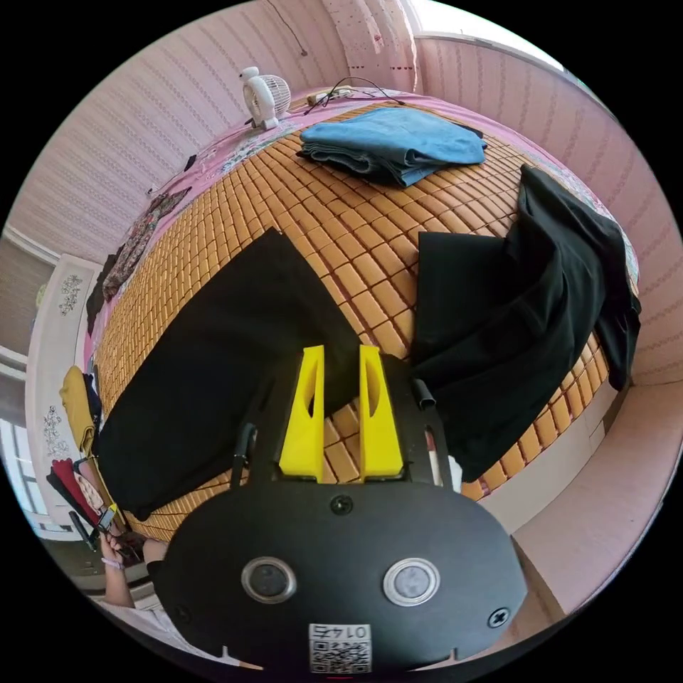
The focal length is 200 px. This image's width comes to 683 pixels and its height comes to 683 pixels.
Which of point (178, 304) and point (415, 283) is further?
point (178, 304)

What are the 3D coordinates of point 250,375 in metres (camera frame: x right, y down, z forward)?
(-0.097, 0.028, 0.196)

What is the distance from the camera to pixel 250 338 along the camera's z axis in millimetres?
202

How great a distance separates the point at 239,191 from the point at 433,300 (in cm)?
45.4

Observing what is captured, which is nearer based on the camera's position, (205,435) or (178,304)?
(205,435)

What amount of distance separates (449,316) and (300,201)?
0.874 feet

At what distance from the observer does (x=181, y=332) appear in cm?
24.7

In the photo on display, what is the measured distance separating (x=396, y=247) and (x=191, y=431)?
0.338 metres

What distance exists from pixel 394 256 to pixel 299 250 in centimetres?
11.4

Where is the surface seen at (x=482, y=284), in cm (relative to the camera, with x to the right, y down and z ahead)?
(12.1, -5.6, 14.2)

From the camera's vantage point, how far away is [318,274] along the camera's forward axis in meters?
0.208

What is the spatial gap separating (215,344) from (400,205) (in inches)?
11.13

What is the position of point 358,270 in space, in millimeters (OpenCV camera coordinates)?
(16, -81, 197)

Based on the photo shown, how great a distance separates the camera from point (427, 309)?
160 mm

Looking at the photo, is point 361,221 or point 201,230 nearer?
point 361,221

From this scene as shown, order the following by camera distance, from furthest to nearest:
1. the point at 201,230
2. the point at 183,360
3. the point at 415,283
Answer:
the point at 201,230, the point at 183,360, the point at 415,283

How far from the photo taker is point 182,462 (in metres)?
0.204

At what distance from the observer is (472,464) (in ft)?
0.419

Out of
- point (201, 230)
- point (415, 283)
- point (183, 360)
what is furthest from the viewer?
point (201, 230)

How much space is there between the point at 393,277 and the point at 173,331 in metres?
0.339

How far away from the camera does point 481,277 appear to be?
0.468 feet

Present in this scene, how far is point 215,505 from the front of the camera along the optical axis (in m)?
0.040

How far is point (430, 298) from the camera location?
16.0 centimetres
